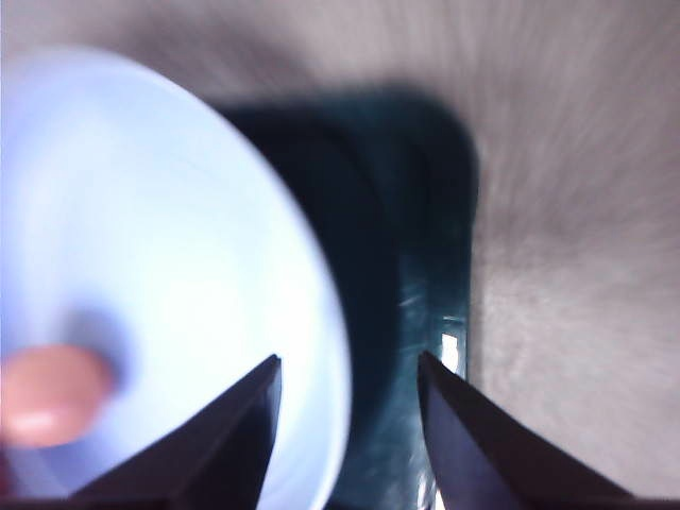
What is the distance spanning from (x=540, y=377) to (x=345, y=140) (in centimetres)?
10.0

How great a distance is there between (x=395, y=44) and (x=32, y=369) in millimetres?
197

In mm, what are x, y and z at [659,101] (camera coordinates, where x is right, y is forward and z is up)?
(82, 128, 40)

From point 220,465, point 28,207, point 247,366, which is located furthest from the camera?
point 28,207

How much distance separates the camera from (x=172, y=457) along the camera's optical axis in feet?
0.246

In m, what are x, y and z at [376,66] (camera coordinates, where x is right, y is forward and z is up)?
(0.009, 0.155, 0.060)

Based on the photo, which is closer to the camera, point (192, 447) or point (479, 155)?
point (192, 447)

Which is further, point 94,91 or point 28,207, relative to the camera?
point 28,207

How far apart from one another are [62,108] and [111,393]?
0.130 metres

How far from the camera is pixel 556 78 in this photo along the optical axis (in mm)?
136

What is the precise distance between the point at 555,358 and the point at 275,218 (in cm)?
10.3

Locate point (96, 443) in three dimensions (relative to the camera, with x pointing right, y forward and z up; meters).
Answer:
(-0.126, 0.241, -0.095)

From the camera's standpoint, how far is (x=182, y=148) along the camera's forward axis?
0.178 metres

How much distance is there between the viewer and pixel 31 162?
0.205 meters

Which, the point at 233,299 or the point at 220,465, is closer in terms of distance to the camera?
the point at 220,465

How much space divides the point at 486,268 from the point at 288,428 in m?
0.097

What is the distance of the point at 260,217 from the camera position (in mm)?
172

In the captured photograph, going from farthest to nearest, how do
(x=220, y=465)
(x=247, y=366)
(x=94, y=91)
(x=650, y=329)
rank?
(x=247, y=366)
(x=94, y=91)
(x=650, y=329)
(x=220, y=465)

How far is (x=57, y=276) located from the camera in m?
0.229

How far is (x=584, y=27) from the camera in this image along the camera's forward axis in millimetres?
131

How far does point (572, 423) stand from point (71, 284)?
21.8 centimetres

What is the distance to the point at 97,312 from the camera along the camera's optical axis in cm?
22.6

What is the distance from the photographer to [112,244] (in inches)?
8.33
